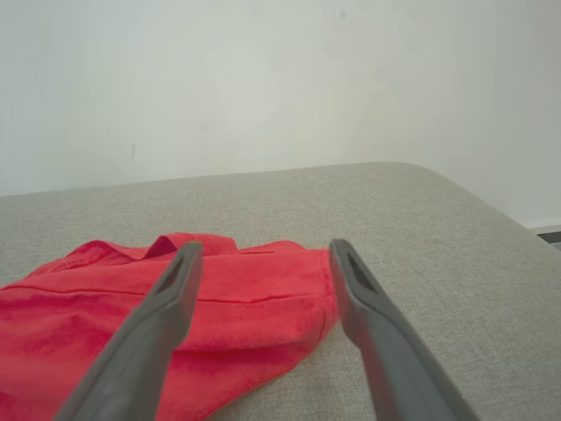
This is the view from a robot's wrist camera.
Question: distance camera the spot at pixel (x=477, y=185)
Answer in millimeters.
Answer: 737 mm.

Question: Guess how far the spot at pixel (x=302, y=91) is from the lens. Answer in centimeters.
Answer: 59.8 cm.

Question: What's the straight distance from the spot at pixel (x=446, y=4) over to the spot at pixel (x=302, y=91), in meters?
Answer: 0.285 m.

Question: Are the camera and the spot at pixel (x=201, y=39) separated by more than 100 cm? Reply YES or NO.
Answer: NO.

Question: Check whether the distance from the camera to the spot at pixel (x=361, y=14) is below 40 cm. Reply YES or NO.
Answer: NO.

